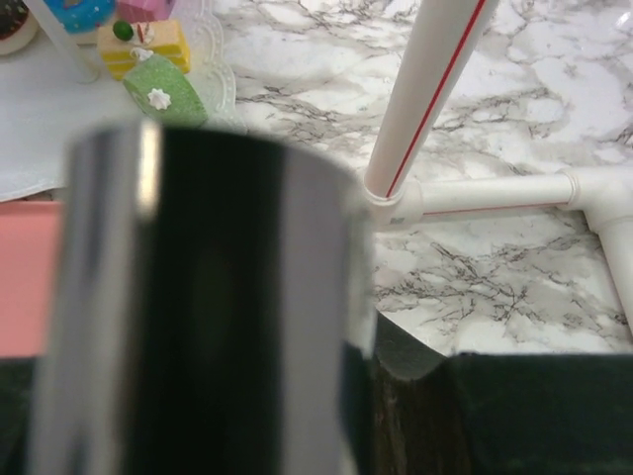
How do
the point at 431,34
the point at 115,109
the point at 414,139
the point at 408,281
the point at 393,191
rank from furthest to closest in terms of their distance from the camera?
the point at 115,109
the point at 408,281
the point at 393,191
the point at 414,139
the point at 431,34

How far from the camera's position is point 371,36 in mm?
371

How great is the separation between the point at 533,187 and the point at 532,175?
0.044 ft

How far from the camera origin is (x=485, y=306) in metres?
0.286

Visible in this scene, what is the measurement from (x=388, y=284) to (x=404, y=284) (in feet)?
0.039

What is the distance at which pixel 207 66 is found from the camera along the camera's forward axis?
34.7 cm

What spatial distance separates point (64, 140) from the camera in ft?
1.010

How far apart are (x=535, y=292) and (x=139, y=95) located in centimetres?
33.0

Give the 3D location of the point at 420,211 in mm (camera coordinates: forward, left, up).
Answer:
(285, -74, 21)

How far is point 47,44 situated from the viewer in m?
0.343

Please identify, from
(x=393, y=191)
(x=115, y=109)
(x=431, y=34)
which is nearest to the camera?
(x=431, y=34)

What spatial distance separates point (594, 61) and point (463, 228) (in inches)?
9.34

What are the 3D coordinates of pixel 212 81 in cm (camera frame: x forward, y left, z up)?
(34.3, 9.6, 14.1)

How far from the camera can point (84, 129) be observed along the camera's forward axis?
0.313 metres

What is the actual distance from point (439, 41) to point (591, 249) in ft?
0.827

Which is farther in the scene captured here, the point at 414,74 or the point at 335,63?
the point at 335,63

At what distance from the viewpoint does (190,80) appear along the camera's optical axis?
34.1 centimetres

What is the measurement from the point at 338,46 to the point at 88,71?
0.221 m

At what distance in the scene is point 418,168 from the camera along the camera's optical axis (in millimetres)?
323

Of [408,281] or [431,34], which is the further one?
[408,281]

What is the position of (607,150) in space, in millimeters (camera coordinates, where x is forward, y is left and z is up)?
(340, -256, 79)

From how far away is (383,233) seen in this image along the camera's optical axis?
30.2cm
